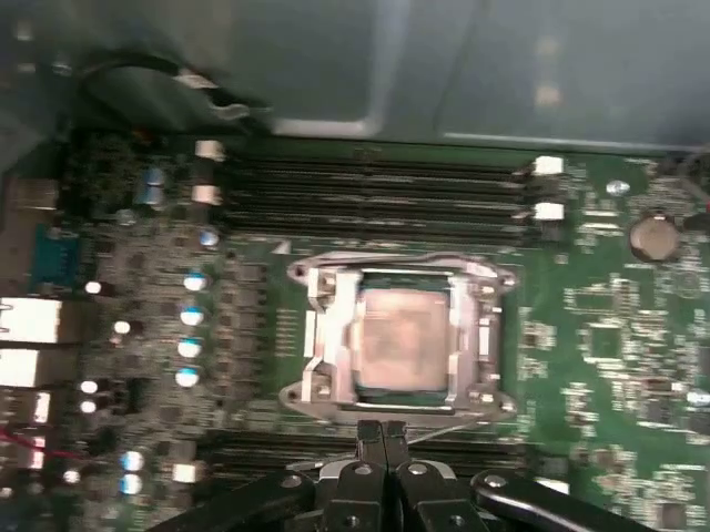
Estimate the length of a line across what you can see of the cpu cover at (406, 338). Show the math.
Physical size: about 8.4 cm
Opposite edges: (306, 335), (498, 342)
Size in pixels = sqrt((498 - 306)^2 + (342 - 335)^2) = 192 px
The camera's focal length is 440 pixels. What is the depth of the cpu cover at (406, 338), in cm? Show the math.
Distance from the camera = focal length * physical size / size in pixels = 440 * 8.4 / 192 = 19.2 cm
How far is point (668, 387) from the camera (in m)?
0.196
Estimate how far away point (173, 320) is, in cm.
19.7
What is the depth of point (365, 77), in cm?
16.2
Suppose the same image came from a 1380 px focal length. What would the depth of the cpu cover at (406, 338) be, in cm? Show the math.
Distance from the camera = focal length * physical size / size in pixels = 1380 * 8.4 / 192 = 60.4 cm
